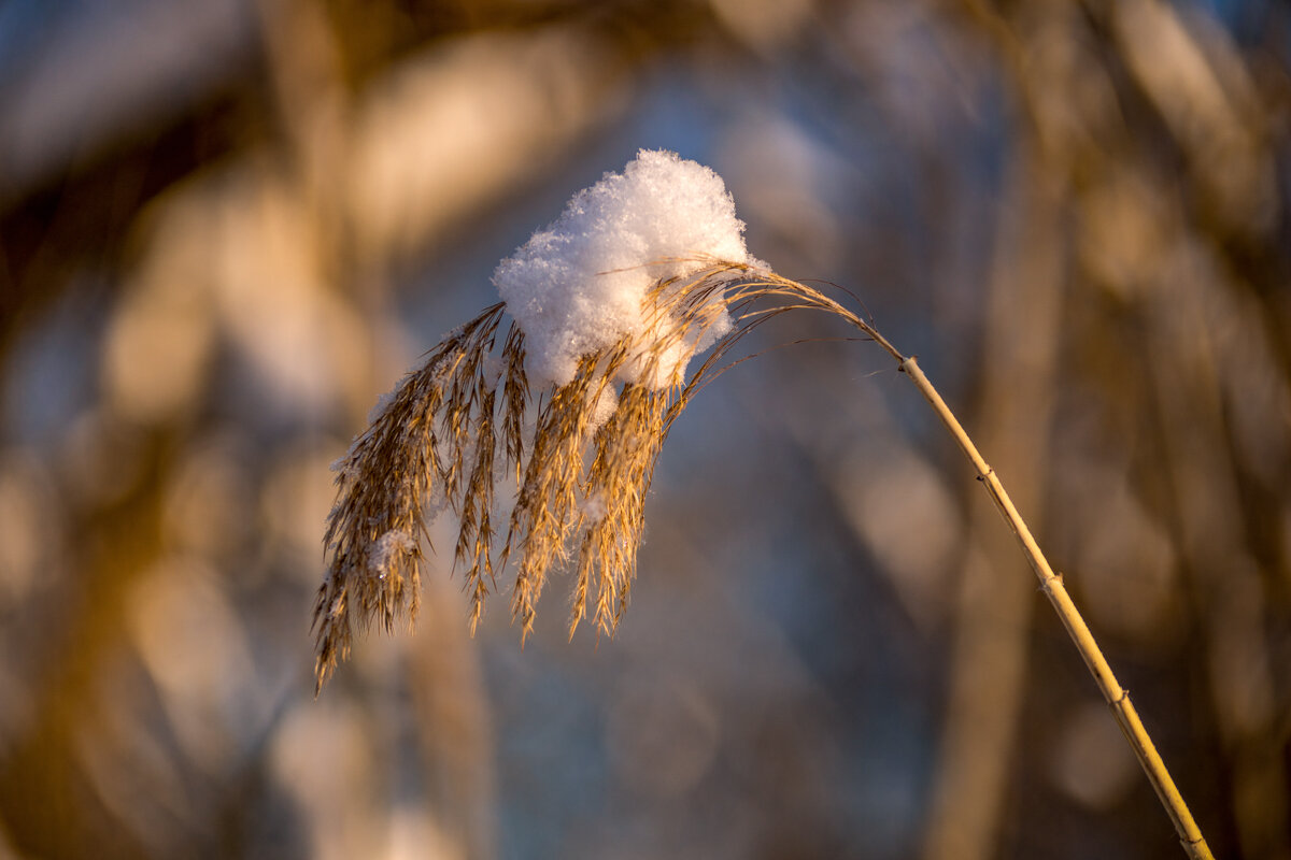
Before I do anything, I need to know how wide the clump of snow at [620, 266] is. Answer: Approximately 80 millimetres
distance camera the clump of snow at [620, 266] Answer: Approximately 263 millimetres
